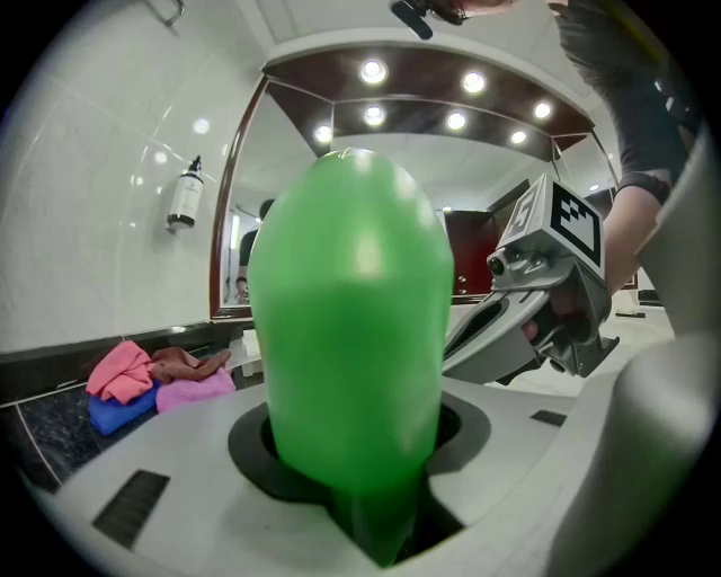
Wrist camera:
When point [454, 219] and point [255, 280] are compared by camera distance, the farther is point [454, 219].
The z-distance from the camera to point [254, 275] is 6.2 cm.
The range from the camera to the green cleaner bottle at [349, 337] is 4.9 cm.
